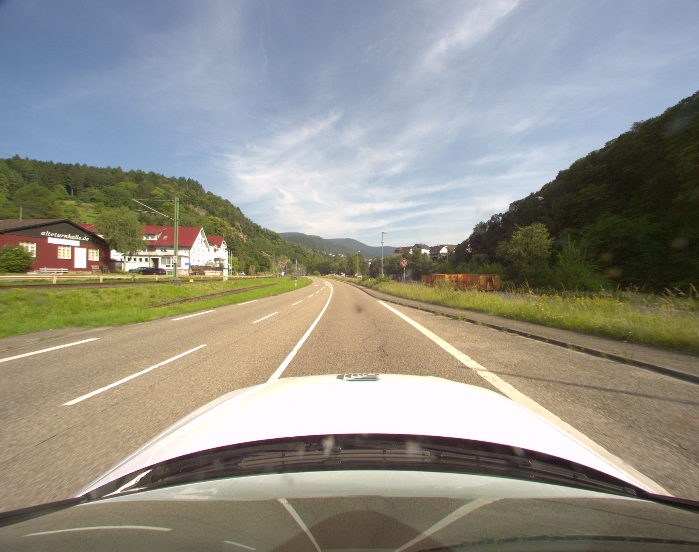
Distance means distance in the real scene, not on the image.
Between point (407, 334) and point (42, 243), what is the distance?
170 ft

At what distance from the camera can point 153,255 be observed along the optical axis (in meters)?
56.0

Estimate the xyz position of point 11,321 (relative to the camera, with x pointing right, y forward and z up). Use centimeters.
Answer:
(-1184, 903, -159)

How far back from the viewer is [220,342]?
6656mm

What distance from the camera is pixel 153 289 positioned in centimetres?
1915

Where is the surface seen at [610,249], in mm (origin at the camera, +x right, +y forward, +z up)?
(65647, 67004, 6350)

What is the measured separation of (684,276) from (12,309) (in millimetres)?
96667

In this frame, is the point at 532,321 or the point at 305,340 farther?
the point at 532,321

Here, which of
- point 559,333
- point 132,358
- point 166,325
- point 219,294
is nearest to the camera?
point 132,358

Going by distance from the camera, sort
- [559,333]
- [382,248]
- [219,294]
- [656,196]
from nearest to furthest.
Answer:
[559,333], [219,294], [382,248], [656,196]

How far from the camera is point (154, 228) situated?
62549 millimetres

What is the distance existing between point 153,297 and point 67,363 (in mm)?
14475

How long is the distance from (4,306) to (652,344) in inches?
766

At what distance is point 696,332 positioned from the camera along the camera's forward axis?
15.6ft

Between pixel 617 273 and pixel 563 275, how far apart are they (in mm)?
60475

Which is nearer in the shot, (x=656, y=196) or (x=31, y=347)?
(x=31, y=347)

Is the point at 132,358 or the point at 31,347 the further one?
the point at 31,347

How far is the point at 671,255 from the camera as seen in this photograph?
58.1 m

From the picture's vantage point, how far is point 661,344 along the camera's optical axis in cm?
510

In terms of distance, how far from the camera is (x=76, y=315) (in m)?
11.3

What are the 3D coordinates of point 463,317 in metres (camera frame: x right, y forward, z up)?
(3.76, 9.01, -1.48)

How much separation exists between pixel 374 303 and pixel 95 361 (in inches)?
480

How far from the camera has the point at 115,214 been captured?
42644 mm
